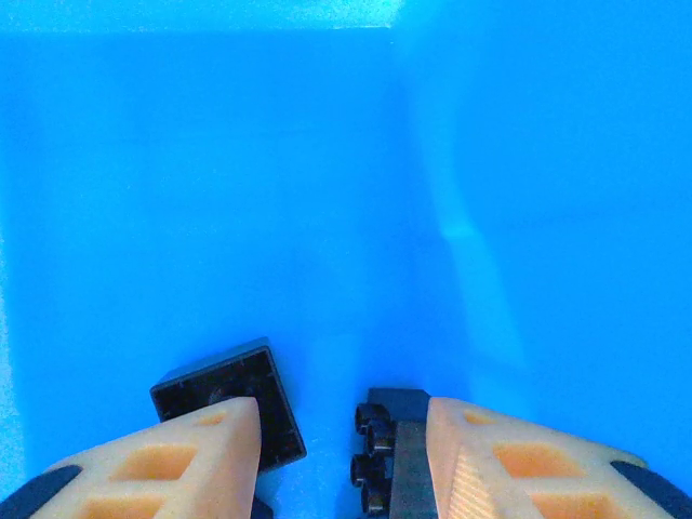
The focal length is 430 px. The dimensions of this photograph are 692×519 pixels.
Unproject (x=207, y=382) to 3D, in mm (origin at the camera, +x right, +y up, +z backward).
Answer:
(-35, -32, -110)

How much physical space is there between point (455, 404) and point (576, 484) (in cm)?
2.8

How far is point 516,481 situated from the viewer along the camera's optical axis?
0.06m

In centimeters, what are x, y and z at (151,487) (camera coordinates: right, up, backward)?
(-2.6, -3.1, -5.8)

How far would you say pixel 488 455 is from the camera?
0.07 m

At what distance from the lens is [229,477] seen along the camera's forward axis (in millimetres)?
69

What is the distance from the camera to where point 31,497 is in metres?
0.06

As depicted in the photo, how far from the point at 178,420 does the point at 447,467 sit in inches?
1.98

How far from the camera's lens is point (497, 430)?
0.239 feet

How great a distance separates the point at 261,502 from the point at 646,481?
0.10 meters

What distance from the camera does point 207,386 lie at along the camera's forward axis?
110 mm

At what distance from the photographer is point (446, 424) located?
0.259ft

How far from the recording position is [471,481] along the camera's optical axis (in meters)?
0.07

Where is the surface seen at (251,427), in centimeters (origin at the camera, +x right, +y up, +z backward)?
(-1.8, -3.3, -8.4)

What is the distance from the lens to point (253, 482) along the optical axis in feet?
0.29
